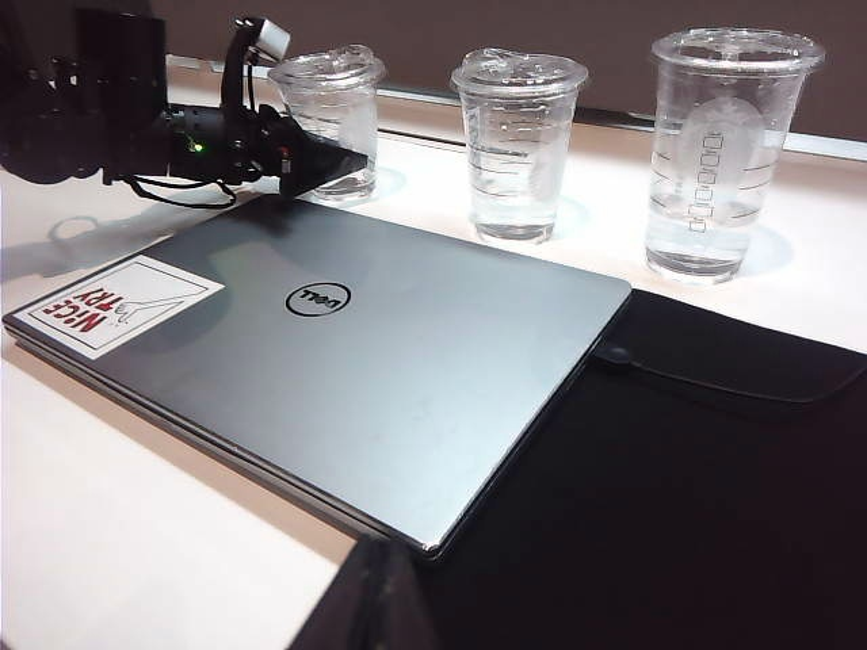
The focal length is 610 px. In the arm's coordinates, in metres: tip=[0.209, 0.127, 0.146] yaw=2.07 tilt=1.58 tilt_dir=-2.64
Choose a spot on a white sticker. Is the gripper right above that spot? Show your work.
White sticker: at (114, 305)
Going straight down, the gripper lands: below the picture
Offset right in the picture ≈ -0.199 m
Offset up in the picture ≈ 0.263 m
Picture right, in the arm's axes = (cos(yaw), sin(yaw)) = (cos(2.07), sin(2.07)) = (-0.479, 0.878)
Picture up, in the arm's axes = (-sin(yaw), cos(yaw)) = (-0.878, -0.479)
Move = offset right · picture right + offset up · picture up = -0.199 · (-0.479, 0.878) + 0.263 · (-0.878, -0.479) = (-0.136, -0.301) m
Target = tip + move = (0.209, 0.127) + (-0.136, -0.301) = (0.073, -0.174) m
Length of the move = √((-0.136)² + (-0.301)²) = 0.330 m
Lined up (within 0.02 m)? 0.330 ≥ 0.02, so no
